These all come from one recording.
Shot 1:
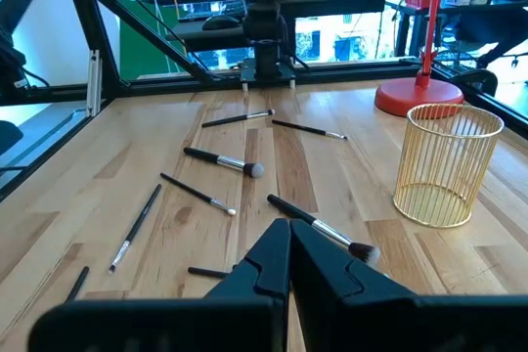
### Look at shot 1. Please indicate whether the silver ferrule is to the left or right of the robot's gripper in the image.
Right.

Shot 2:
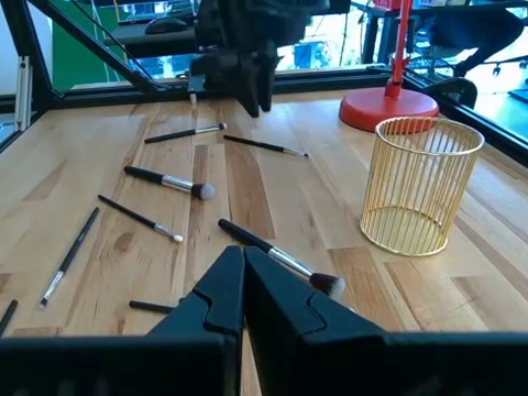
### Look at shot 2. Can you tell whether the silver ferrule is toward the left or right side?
Left.

